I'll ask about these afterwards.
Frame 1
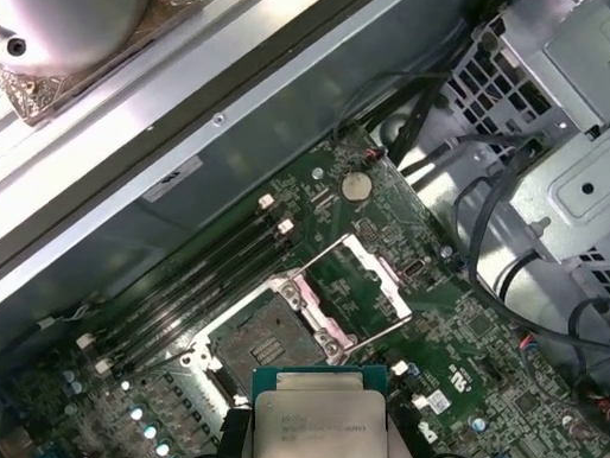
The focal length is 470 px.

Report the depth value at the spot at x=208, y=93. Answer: The spot at x=208, y=93 sits about 172 millimetres away.
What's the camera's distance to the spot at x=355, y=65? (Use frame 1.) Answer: It's about 238 millimetres away.
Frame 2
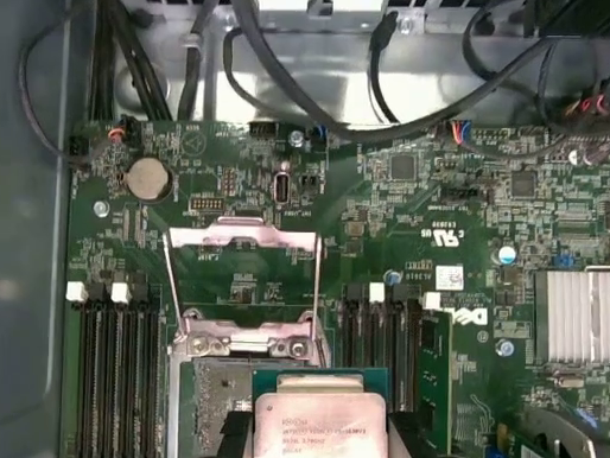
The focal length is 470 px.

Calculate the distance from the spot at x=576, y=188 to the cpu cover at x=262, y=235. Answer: Estimated: 153 millimetres.
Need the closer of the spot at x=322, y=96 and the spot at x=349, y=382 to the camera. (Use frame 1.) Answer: The spot at x=349, y=382 is closer to the camera.
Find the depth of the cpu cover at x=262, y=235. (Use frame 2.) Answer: Maybe 223 millimetres.
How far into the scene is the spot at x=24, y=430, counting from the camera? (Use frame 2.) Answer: Roughly 192 millimetres.
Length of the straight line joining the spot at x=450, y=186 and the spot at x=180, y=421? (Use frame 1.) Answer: My estimate is 243 millimetres.
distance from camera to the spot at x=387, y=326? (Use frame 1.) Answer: Roughly 311 millimetres from the viewpoint.
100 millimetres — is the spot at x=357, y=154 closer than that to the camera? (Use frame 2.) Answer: No.
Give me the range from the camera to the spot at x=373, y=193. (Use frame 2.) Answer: Its depth is about 229 millimetres.
